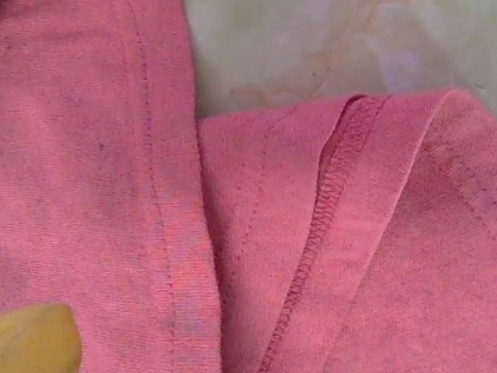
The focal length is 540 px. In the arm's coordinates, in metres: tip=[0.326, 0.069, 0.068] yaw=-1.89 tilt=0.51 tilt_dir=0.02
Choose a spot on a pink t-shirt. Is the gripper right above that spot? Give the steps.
Pink t-shirt: at (344, 270)
Spot straight below the gripper: (368, 254)
Gap right in the image ~ -0.007 m
Gap up in the image ~ -0.005 m
Image right, in the arm's axes = (cos(yaw), sin(yaw)) = (cos(-1.89), sin(-1.89)) = (-0.314, -0.949)
Image up, in the arm's axes = (-sin(yaw), cos(yaw)) = (0.949, -0.314)
Move = gap right * image right + gap up * image up = -0.007 * (-0.314, -0.949) + (-0.005) * (0.949, -0.314) = (-0.003, 0.008) m
Goal = tip + move = (0.326, 0.069) + (-0.003, 0.008) = (0.323, 0.077) m
Distance to move = sqrt((-0.003)**2 + 0.008**2) = 0.009 m
Lined up (within 0.02 m)? 0.009 < 0.02, so yes
